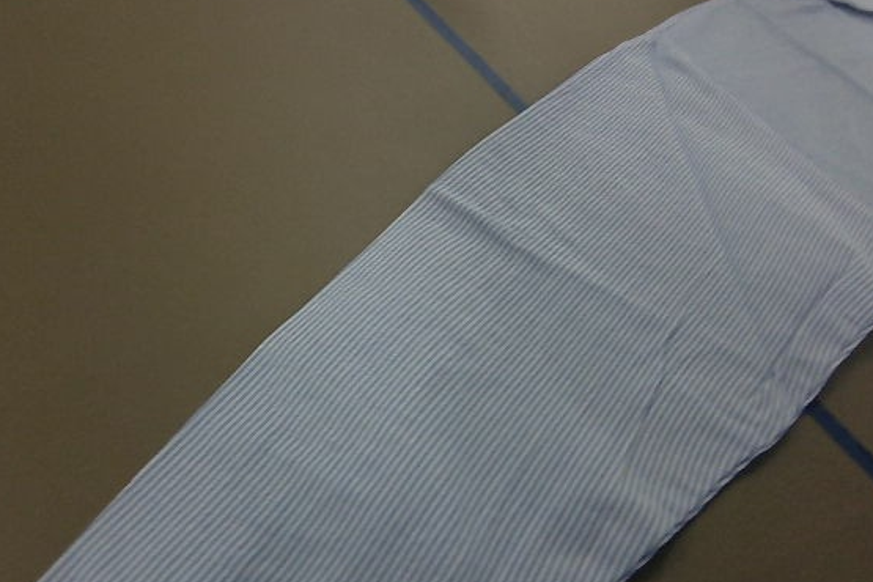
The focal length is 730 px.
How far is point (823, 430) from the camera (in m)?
0.29
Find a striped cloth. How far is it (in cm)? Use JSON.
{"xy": [618, 296], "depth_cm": 32.2}
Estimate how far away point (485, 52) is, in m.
0.45
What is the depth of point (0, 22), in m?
0.39
